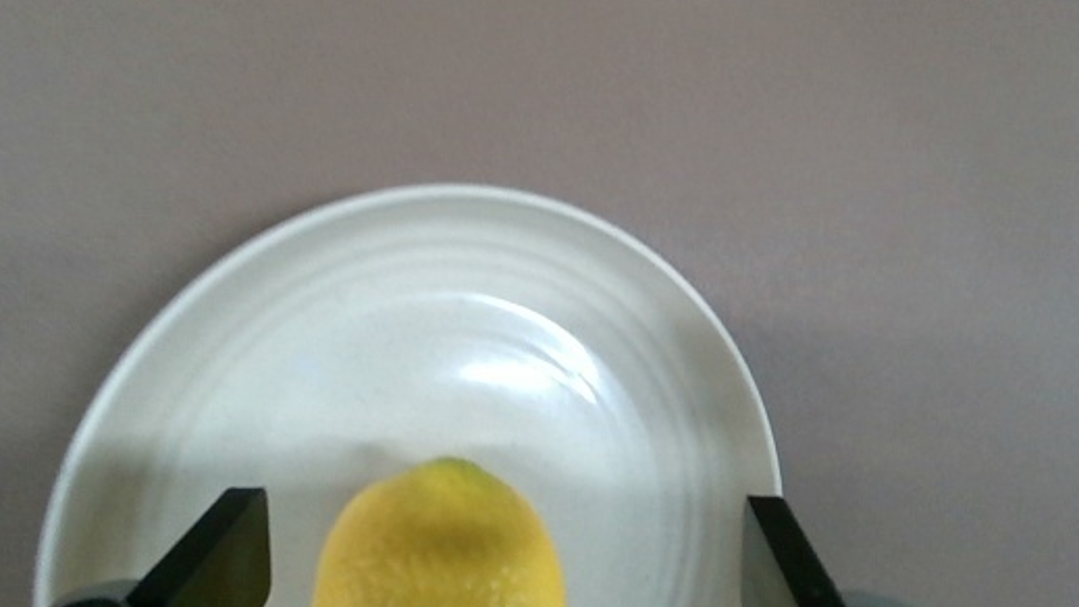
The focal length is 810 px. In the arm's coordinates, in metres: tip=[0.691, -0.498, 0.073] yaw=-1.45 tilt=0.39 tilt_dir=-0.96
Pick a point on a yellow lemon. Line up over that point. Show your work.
Yellow lemon: pixel (437, 595)
Going straight down, the gripper lands at: (480, 509)
Gap right in the image ≈ -0.012 m
Gap up in the image ≈ -0.015 m
Image right, in the arm's axes = (cos(yaw), sin(yaw)) = (cos(-1.45), sin(-1.45)) = (0.121, -0.993)
Image up, in the arm's axes = (-sin(yaw), cos(yaw)) = (0.993, 0.121)
Move = gap right × image right + gap up × image up = -0.012 × (0.121, -0.993) + (-0.015) × (0.993, 0.121) = (-0.016, 0.010) m
New position = tip + move = (0.691, -0.498) + (-0.016, 0.010) = (0.675, -0.488) m
Distance to move = √((-0.016)² + 0.010²) = 0.019 m
Lined up to begin with (within 0.02 m)? 0.019 < 0.02, so yes
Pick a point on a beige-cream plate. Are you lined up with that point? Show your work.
Beige-cream plate: pixel (510, 306)
Going straight down, the gripper lands at: (480, 509)
Gap right in the image ≈ 0.021 m
Gap up in the image ≈ 0.046 m
Image right, in the arm's axes = (cos(yaw), sin(yaw)) = (cos(-1.45), sin(-1.45)) = (0.121, -0.993)
Image up, in the arm's axes = (-sin(yaw), cos(yaw)) = (0.993, 0.121)
Move = gap right × image right + gap up × image up = 0.021 × (0.121, -0.993) + 0.046 × (0.993, 0.121) = (0.048, -0.015) m
New position = tip + move = (0.691, -0.498) + (0.048, -0.015) = (0.739, -0.513) m
Distance to move = √(0.048² + (-0.015)²) = 0.050 m
Lined up (within 0.02 m)? 0.050 ≥ 0.02, so no
